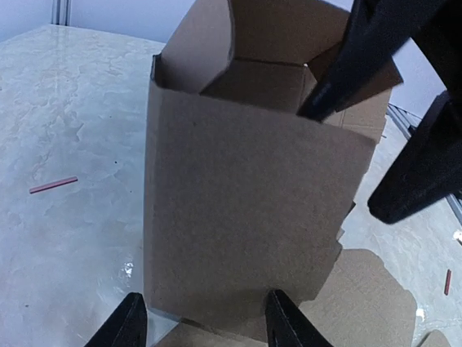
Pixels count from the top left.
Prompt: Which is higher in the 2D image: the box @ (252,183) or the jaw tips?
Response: In the 2D image, the box @ (252,183) appears higher than the jaw tips.

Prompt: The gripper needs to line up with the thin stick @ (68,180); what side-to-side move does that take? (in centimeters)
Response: Roughly 9.2 cm left for the thin stick @ (68,180).

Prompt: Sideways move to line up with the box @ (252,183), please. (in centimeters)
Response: 1.3 cm right, approximately.

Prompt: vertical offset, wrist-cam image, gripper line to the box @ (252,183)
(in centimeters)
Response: Offset is 4.7 cm up.

